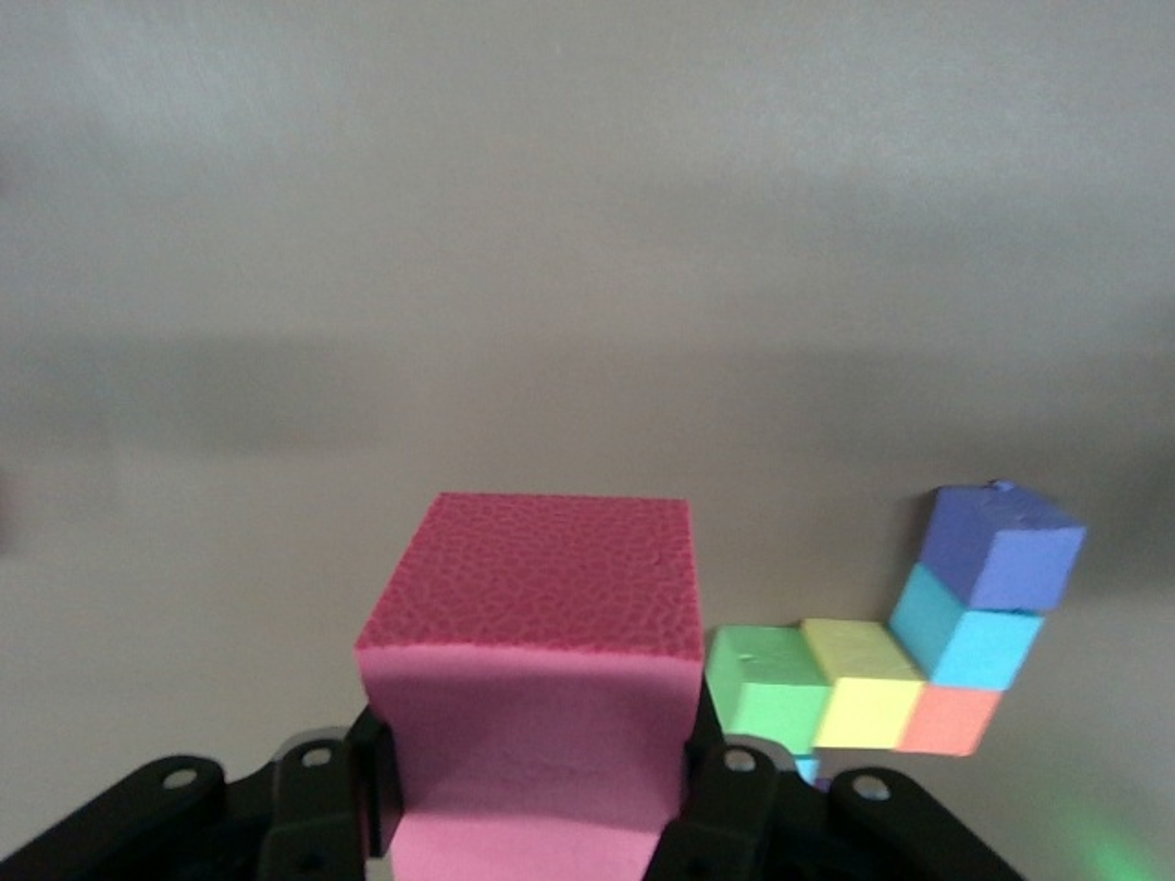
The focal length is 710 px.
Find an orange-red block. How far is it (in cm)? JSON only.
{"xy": [948, 724], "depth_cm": 48.6}
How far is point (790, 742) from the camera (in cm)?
47.7
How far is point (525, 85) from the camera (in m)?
0.358
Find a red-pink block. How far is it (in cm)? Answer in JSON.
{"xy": [527, 650], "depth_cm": 11.6}
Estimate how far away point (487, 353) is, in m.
0.410
